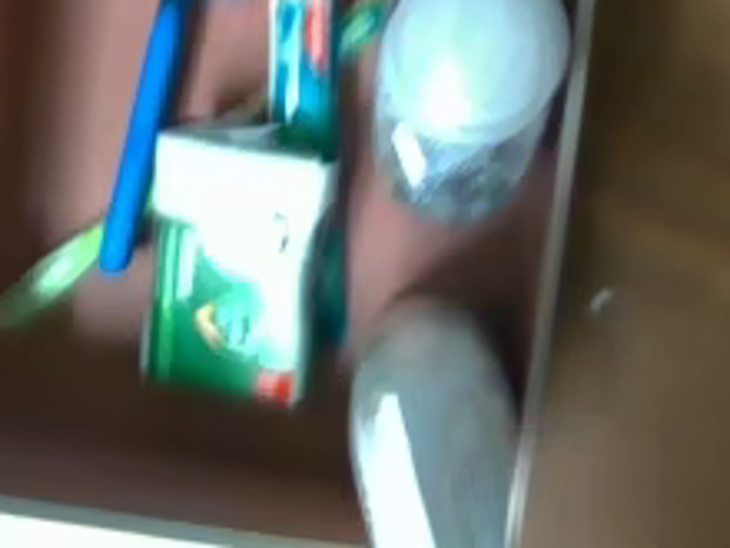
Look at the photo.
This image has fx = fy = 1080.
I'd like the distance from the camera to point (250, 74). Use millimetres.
About 378 mm from the camera.
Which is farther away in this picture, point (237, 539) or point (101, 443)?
That would be point (101, 443).
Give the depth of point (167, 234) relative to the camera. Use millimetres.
Depth: 348 mm.
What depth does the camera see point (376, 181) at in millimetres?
It's roughly 380 mm from the lens.
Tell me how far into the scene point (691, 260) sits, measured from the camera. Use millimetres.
Somewhere near 379 mm.
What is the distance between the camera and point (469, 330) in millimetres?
The camera is 349 mm from point (469, 330).
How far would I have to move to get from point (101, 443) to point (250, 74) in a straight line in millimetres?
Around 141 mm.
